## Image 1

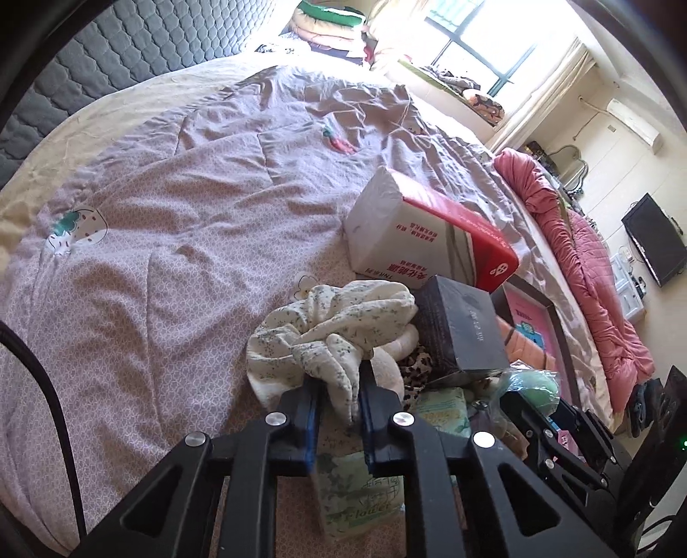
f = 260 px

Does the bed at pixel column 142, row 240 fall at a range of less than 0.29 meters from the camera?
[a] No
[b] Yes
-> [b] Yes
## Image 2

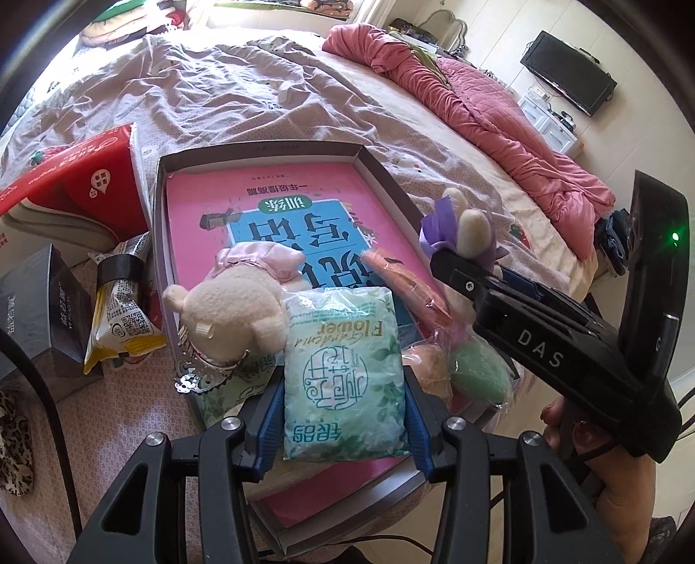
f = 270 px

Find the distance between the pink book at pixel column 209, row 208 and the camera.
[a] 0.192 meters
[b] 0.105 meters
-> [a] 0.192 meters
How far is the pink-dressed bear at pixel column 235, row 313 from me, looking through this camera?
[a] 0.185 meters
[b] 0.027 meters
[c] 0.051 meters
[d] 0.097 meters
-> [d] 0.097 meters
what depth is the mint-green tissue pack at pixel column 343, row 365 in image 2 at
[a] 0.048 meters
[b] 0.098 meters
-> [b] 0.098 meters
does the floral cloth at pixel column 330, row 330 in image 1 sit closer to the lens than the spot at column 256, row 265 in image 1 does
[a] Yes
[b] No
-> [a] Yes
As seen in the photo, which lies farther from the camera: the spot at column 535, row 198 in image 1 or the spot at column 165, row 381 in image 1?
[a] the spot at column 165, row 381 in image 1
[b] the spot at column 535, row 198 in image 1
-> [b] the spot at column 535, row 198 in image 1
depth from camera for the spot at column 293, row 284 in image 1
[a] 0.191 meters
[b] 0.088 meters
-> [a] 0.191 meters
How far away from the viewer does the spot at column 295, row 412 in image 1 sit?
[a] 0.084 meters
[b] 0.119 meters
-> [a] 0.084 meters
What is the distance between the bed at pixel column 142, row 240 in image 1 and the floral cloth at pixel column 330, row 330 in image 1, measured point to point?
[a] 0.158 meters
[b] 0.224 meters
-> [a] 0.158 meters
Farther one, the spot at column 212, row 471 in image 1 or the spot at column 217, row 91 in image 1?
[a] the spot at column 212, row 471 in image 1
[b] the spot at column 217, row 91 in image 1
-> [b] the spot at column 217, row 91 in image 1
